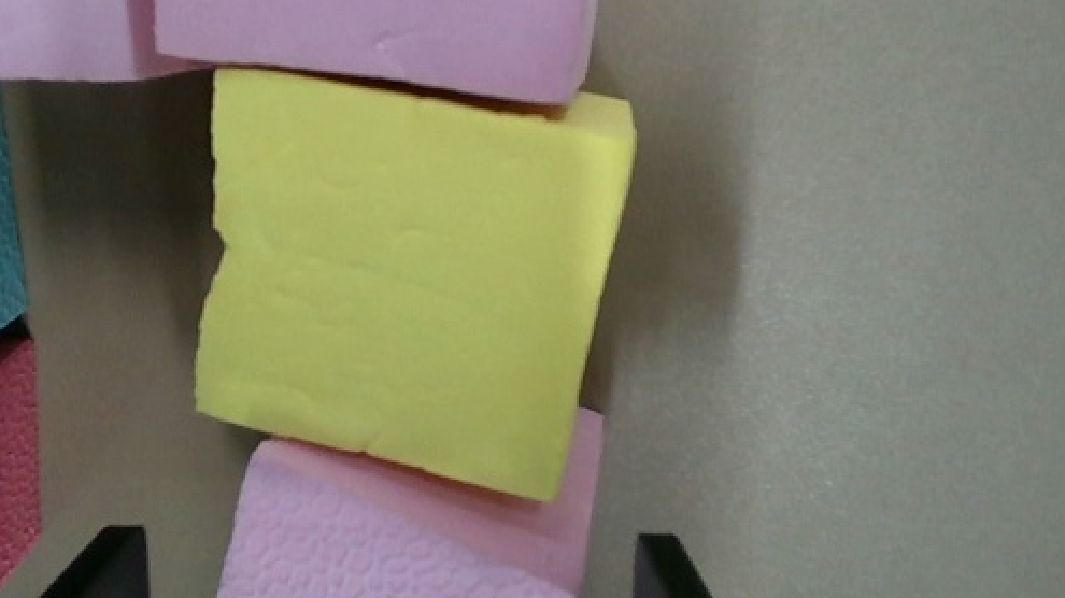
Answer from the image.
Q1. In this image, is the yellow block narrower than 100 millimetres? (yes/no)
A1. yes

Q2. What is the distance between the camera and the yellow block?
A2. The camera depth at the yellow block is 125 millimetres.

